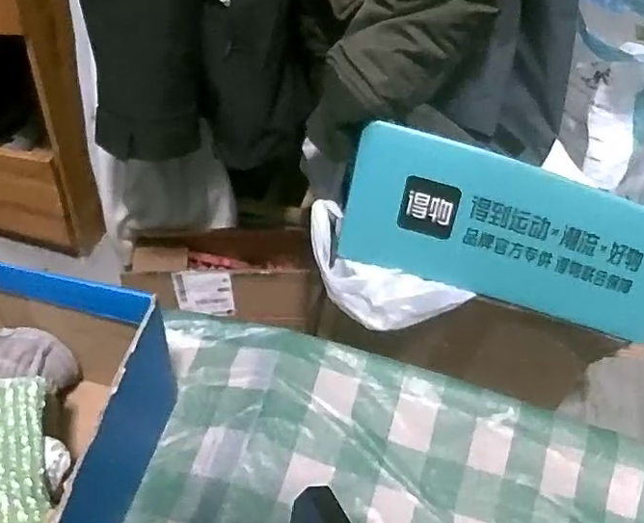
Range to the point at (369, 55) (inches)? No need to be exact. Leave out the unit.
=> 19
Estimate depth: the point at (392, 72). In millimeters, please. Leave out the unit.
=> 488
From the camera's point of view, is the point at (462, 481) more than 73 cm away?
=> no
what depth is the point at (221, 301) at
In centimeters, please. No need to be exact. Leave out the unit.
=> 79
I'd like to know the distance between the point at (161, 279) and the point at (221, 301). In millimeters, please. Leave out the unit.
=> 86
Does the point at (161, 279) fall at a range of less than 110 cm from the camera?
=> yes
